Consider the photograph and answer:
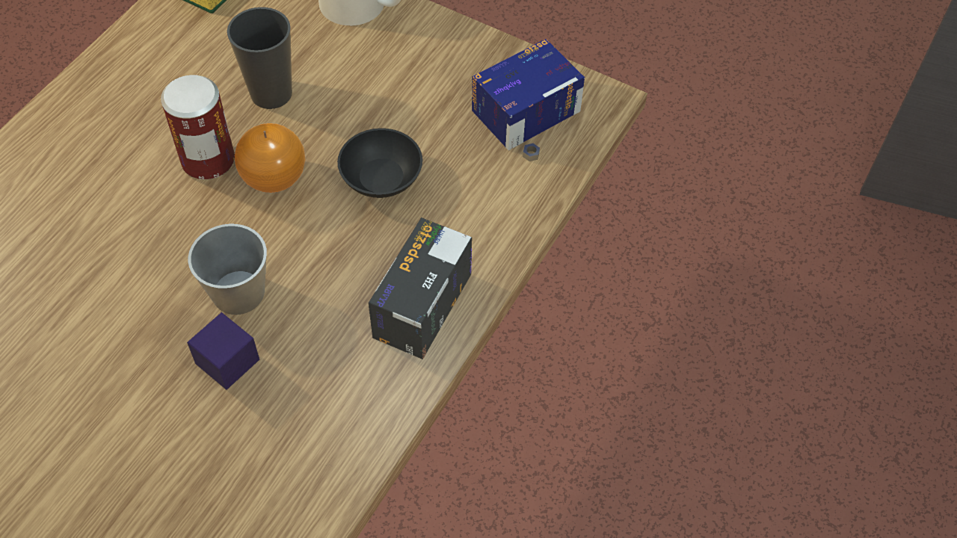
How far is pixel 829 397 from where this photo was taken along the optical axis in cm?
229.0

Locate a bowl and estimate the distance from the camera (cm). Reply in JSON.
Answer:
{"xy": [380, 162], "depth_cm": 141.6}

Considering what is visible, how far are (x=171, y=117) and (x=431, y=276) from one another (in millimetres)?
358

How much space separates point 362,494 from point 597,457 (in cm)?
109.7

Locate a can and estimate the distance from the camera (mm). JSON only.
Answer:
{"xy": [198, 126], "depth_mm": 1317}

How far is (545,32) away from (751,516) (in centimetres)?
130.6

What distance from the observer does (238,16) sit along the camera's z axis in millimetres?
1399

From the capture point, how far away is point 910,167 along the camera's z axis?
245.6 centimetres

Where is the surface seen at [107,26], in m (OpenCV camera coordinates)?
(-0.916, -0.599, 2.829)

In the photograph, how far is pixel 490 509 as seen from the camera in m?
2.148

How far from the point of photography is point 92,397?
123.5 cm

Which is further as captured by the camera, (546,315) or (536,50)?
(546,315)

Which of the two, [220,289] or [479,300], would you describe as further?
[479,300]

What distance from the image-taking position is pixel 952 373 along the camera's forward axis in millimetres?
2325

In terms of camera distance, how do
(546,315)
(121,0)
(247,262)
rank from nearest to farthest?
1. (247,262)
2. (546,315)
3. (121,0)

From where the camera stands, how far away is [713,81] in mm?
2760

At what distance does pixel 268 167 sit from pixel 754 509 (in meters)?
1.260

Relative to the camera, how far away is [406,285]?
123.1cm

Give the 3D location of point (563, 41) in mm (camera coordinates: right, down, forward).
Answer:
(209, -561, 2825)
